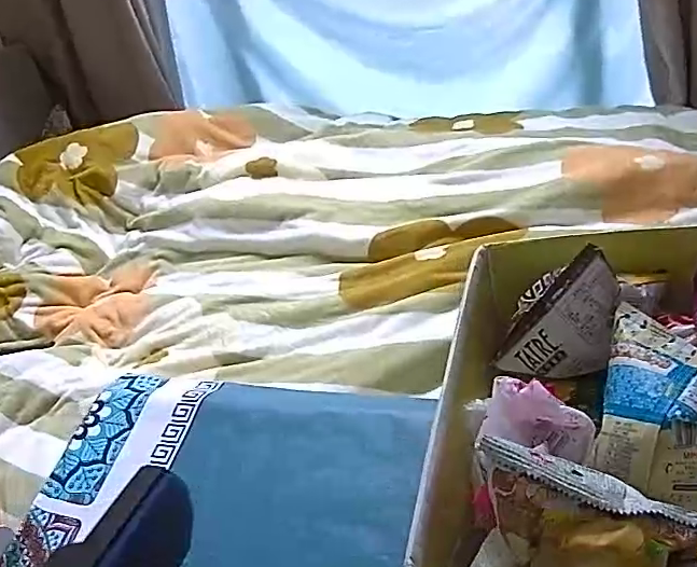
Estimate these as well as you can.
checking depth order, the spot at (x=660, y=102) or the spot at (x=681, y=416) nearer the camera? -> the spot at (x=681, y=416)
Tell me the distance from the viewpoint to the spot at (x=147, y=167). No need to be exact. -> 4 ft
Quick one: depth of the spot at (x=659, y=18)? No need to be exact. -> 4 ft
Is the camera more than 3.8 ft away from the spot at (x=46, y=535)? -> nope
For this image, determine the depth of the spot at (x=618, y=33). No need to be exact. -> 5 ft
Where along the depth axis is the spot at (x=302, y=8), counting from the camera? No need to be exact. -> 5 ft
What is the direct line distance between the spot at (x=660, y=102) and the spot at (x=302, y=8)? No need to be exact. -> 3 ft
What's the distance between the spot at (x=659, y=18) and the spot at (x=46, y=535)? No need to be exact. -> 5 ft
